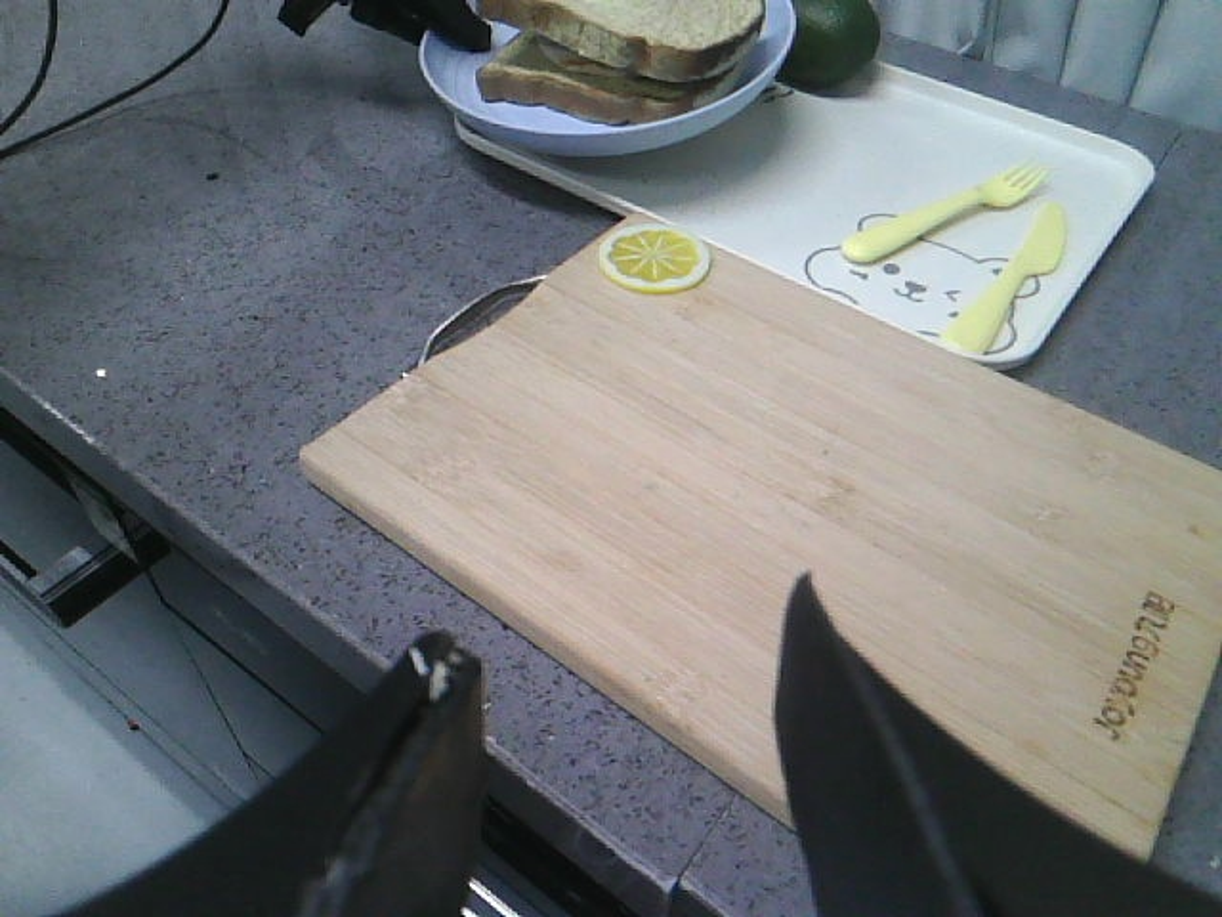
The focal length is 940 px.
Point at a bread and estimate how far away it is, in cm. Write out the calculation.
Location: (531, 71)
Edges: (487, 63), (707, 103)
Apparent size = √((707 - 487)² + (103 - 63)²) = 224 px
True size ≈ 13.6 cm
Distance = focal length × true size / apparent size = 940 × 13.6 / 224 = 57.1 cm
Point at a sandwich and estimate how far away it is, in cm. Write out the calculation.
Location: (613, 62)
Edges: (489, 62), (741, 62)
Apparent size = 741 - 489 = 252 px
True size ≈ 15.1 cm
Distance = focal length × true size / apparent size = 940 × 15.1 / 252 = 56.3 cm
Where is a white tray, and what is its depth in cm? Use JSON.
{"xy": [778, 182], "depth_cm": 57.2}
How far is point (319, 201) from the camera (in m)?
0.545
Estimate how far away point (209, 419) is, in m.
0.421
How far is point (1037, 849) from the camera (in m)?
0.067
